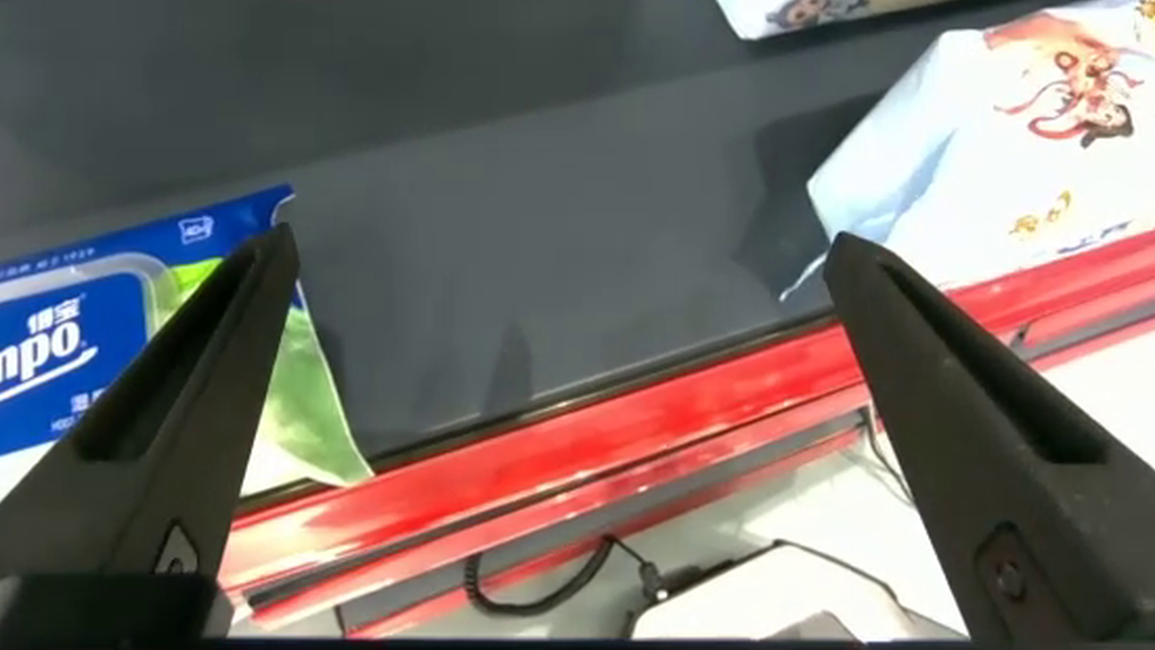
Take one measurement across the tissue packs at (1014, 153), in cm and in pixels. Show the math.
Real span: about 9.4 cm
Opposite edges: (984, 32), (1041, 262)
Span in the image = sqrt((1041 - 984)^2 + (262 - 32)^2) = 237 px
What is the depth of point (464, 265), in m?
0.315
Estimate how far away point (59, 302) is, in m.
0.247
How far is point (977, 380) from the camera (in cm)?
9.6
